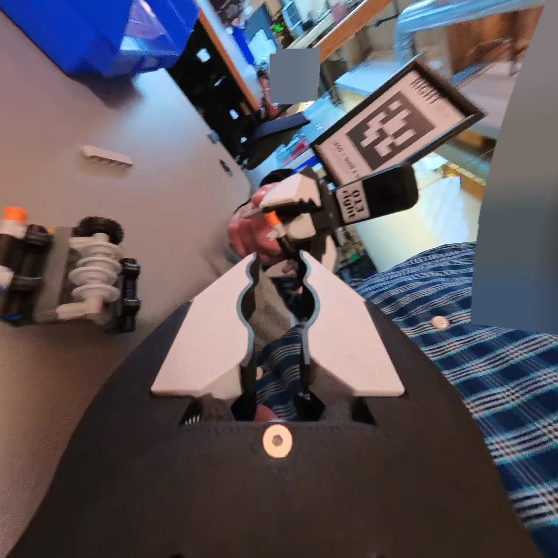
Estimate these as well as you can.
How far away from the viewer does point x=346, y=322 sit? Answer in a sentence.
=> Its depth is about 0.08m.
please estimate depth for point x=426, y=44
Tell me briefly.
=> Around 3.44m.
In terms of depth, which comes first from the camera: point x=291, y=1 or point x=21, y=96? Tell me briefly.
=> Closer: point x=21, y=96
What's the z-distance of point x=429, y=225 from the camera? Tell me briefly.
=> Close to 3.43m.
